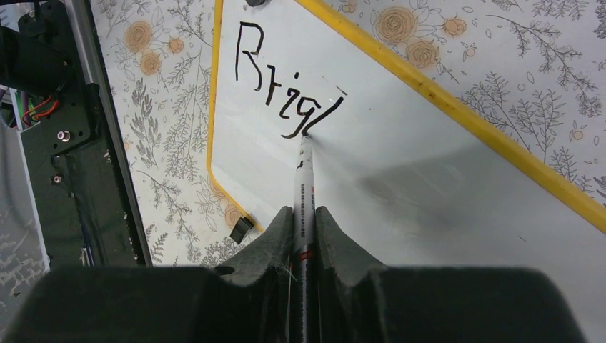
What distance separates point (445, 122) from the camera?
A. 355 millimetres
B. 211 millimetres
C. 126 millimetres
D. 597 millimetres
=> C. 126 millimetres
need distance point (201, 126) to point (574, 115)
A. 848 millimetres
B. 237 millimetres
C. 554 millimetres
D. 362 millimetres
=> D. 362 millimetres
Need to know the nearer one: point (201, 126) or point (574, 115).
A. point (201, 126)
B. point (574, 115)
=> B. point (574, 115)
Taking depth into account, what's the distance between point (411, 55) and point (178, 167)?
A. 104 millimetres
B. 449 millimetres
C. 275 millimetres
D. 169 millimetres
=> C. 275 millimetres
